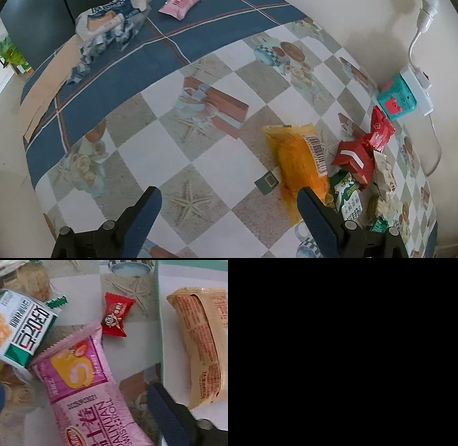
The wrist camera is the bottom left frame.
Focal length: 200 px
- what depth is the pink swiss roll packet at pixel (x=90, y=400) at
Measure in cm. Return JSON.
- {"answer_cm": 12.1}
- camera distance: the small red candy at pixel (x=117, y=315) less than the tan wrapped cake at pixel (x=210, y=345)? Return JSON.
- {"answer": false}
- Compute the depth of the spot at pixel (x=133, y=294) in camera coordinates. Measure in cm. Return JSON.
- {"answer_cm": 19.3}
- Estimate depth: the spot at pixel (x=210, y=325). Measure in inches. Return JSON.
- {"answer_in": 5.4}
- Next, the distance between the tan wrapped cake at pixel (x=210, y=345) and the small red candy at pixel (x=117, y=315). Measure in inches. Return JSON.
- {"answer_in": 3.2}
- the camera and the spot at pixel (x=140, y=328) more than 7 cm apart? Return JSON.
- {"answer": true}
